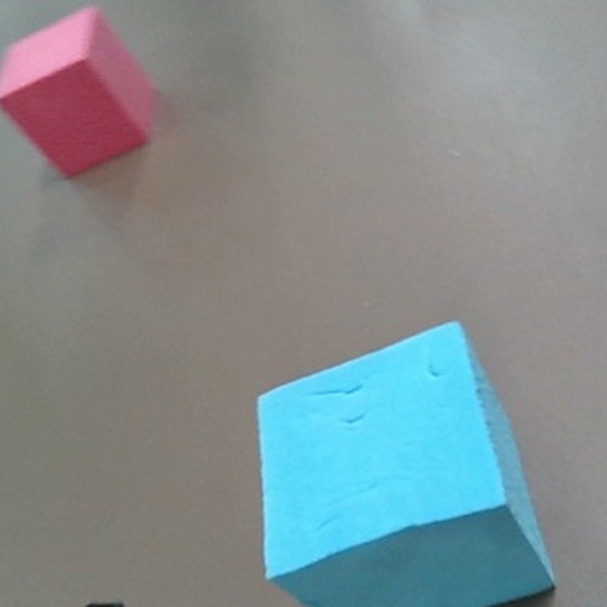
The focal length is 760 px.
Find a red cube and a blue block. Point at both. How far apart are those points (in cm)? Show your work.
Red cube: at (73, 85), depth ≈ 41.9 cm
Blue block: at (399, 527), depth ≈ 18.6 cm
Difference in the image plane ≈ 26.4 cm
Depth difference = 41.9 - 18.6 = 23.3 cm
Total distance = sqrt(difference in the image plane^2 + depth difference^2) = sqrt(26.4^2 + 23.3^2) = 35.2 cm
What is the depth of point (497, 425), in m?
0.221
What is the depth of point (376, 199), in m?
0.351
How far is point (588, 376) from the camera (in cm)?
26.0
